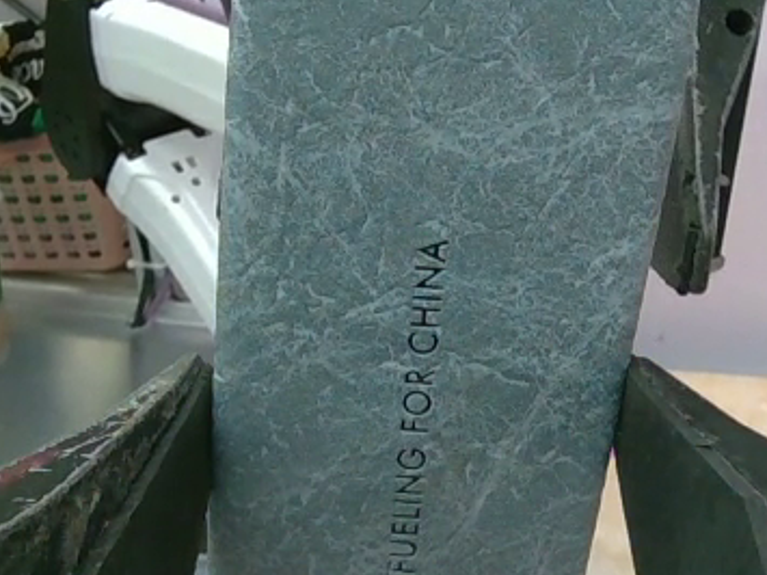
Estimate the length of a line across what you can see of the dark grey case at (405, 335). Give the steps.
Physical size ≈ 6.3 cm
Endpoints: (219, 324), (629, 350)
Size in pixels = √((629 - 219)² + (350 - 324)²) = 411 px
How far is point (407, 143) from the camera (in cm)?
12.0
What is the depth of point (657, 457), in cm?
11.6
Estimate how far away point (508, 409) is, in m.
0.133
